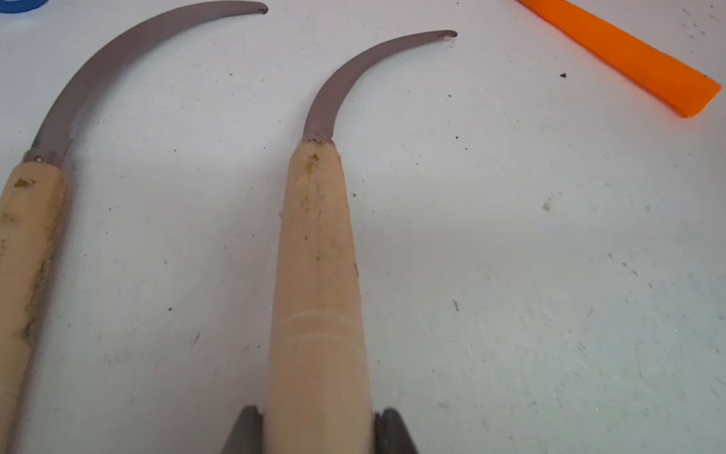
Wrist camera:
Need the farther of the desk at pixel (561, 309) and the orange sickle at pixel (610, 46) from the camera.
The orange sickle
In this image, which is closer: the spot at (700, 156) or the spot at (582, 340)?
The spot at (582, 340)
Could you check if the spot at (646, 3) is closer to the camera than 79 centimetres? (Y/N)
Y
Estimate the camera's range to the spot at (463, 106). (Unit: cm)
25.2 centimetres
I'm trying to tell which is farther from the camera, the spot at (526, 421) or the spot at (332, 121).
The spot at (332, 121)
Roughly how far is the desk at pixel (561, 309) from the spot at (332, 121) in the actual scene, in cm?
12.4 centimetres
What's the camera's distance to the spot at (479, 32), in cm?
29.9 centimetres
